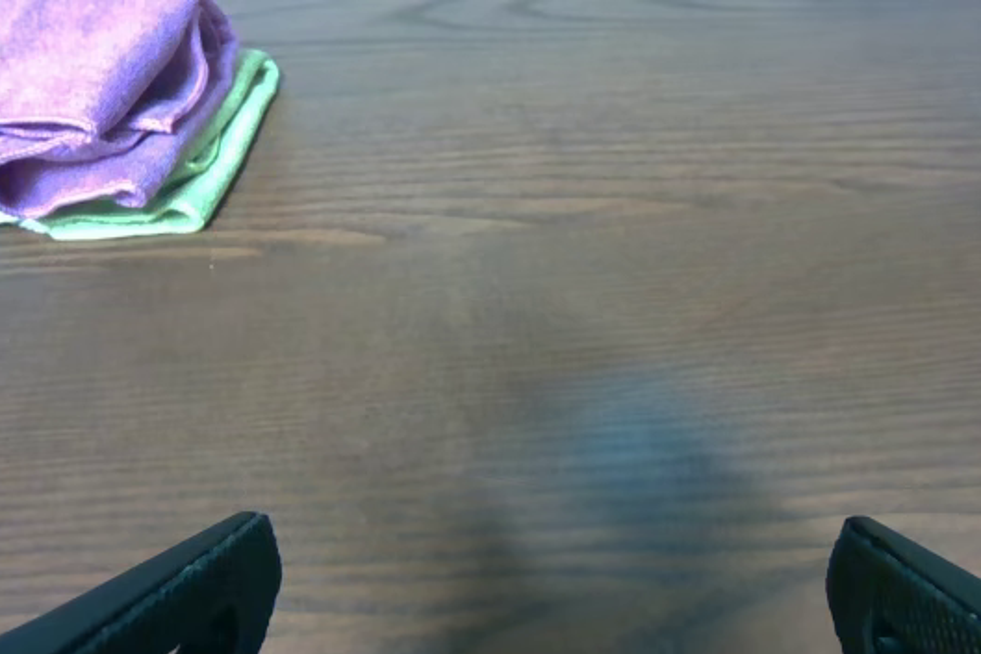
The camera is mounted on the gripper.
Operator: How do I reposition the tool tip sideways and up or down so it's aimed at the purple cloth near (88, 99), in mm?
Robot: left: 198 / up: 50
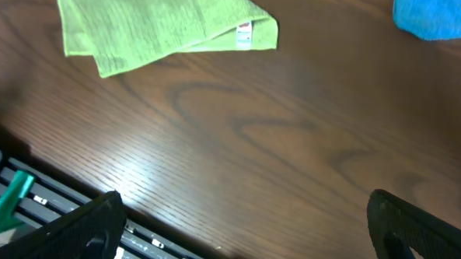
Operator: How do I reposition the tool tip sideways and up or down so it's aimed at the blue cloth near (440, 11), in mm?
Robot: right: 278 / up: 62
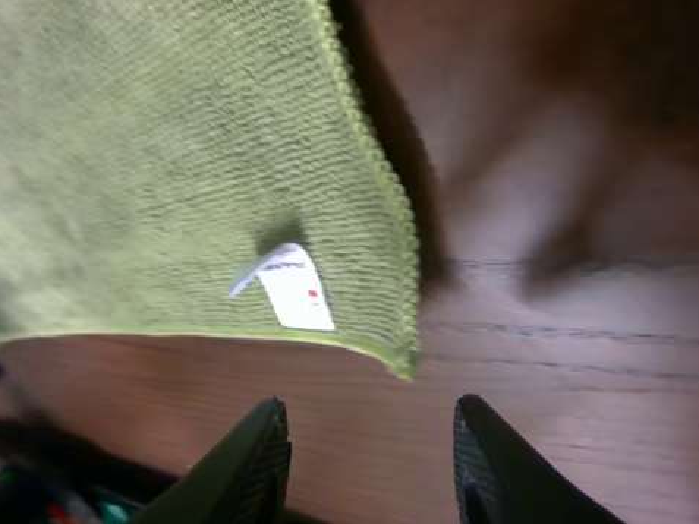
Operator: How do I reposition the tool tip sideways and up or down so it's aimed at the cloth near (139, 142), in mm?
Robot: left: 65 / up: 45
